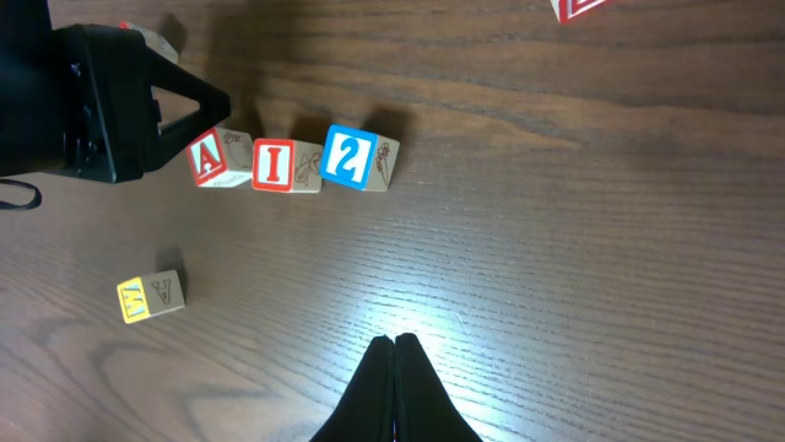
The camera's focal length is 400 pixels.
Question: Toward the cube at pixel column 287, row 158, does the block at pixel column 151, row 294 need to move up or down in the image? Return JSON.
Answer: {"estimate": "up"}

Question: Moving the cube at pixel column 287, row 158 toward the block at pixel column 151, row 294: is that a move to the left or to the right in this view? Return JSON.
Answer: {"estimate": "left"}

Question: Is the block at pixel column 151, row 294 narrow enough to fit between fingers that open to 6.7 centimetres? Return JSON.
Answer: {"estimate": true}

